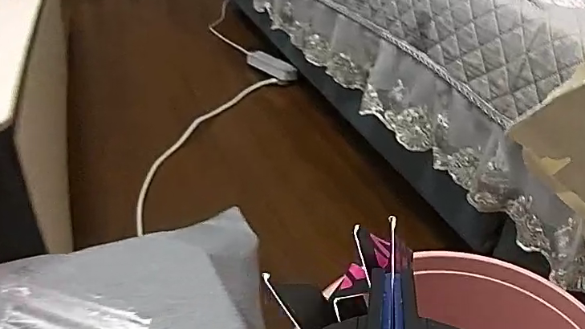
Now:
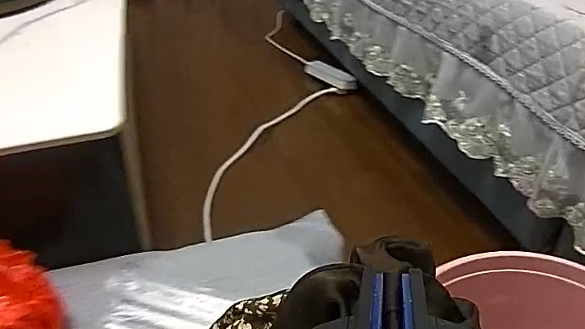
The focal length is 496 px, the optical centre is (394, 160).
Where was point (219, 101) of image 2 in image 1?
[158, 93]
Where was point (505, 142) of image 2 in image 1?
[443, 133]
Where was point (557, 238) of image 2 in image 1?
[499, 233]
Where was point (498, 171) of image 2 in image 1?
[437, 163]
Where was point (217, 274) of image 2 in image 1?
[112, 280]
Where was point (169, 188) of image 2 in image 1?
[103, 184]
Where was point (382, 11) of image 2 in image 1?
out of view
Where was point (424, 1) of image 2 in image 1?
out of view
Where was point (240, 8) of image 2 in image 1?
out of view
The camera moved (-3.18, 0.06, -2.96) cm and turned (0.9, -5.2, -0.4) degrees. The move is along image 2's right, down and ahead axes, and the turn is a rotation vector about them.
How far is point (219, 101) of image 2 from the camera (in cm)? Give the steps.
Same point in image 1: (158, 93)
Lens distortion: too large to triangulate
Depth ≈ 116.0 cm
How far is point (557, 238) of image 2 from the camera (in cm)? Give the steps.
Same point in image 1: (499, 233)
Lens distortion: too large to triangulate
Depth ≈ 72.9 cm
